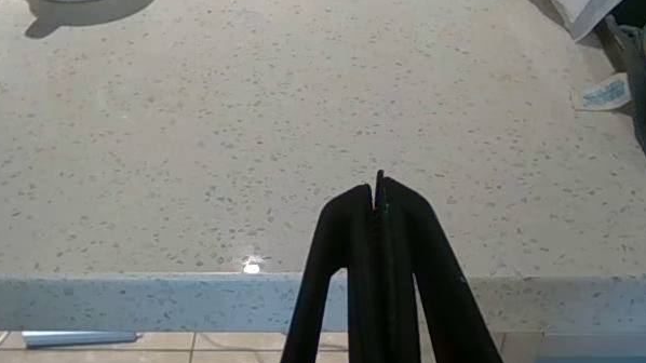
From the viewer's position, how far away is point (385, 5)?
0.46 metres

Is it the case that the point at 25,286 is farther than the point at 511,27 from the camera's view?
No

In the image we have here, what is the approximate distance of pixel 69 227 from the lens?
0.31m

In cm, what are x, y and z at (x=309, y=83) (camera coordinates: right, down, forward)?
(-0.8, -5.4, 39.3)

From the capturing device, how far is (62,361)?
1220mm

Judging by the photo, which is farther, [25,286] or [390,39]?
[390,39]

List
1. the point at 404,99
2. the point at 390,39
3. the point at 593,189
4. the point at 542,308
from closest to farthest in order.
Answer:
the point at 542,308 < the point at 593,189 < the point at 404,99 < the point at 390,39

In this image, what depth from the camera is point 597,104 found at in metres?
0.37

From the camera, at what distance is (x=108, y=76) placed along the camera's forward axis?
0.40 meters

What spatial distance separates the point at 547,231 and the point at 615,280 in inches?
1.39

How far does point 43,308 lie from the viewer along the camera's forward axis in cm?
29.3

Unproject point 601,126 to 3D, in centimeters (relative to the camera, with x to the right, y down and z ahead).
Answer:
(14.2, -2.7, 35.5)

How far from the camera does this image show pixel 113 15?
458 millimetres

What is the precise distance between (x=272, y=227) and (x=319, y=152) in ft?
0.18

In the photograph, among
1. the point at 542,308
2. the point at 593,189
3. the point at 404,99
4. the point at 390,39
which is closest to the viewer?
the point at 542,308

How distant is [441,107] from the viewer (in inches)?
14.62

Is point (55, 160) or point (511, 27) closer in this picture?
point (55, 160)

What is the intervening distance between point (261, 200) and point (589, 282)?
14.6 cm

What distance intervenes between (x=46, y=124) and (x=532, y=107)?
0.26m

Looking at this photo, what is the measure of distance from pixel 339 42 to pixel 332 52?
1.0cm

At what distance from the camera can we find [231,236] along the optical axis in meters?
0.30

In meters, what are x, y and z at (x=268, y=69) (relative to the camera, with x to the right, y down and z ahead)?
(-0.032, -0.064, 0.405)

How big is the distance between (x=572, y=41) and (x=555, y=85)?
5.0 centimetres
